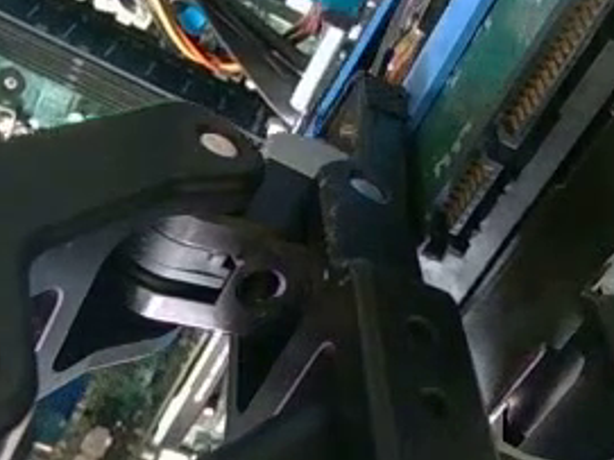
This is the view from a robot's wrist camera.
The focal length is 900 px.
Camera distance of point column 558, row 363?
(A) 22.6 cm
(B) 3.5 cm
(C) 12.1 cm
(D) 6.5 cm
(C)
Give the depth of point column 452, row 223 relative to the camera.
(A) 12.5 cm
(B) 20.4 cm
(A)
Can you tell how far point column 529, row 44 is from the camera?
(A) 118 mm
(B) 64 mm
(A)
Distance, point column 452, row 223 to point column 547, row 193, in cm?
1.4 cm
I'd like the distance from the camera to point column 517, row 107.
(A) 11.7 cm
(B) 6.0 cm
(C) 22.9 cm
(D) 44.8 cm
(A)
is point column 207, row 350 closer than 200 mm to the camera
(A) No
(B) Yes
(A)
